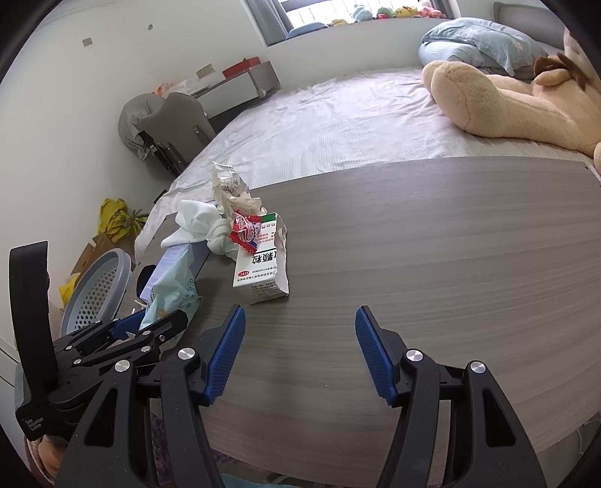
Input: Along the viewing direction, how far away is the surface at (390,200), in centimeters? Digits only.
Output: 21.3
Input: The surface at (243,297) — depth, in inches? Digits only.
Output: 7.3
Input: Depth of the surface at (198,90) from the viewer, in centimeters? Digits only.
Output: 128.8
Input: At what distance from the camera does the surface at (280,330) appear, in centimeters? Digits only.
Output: 16.9
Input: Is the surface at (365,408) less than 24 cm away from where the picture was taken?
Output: yes
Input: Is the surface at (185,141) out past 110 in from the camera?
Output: no
